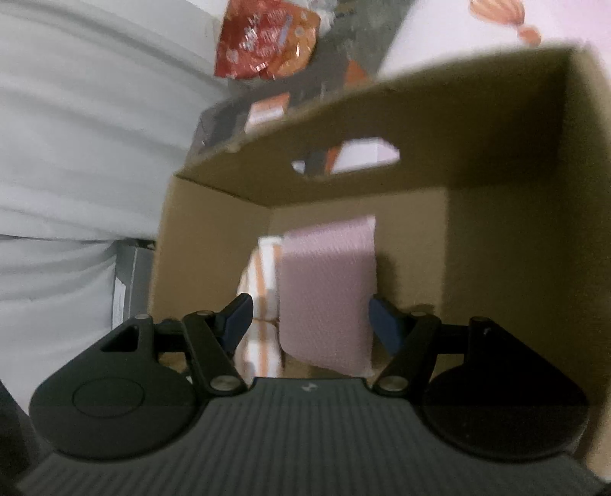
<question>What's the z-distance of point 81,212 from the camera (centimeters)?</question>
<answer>76.4 centimetres</answer>
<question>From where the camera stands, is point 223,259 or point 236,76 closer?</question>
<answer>Point 223,259</answer>
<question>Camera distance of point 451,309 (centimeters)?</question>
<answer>15.9 centimetres</answer>
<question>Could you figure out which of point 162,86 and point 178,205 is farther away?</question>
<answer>Point 162,86</answer>
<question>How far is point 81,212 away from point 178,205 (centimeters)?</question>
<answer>89.4 centimetres</answer>
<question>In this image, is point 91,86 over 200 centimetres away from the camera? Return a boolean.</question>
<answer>False</answer>
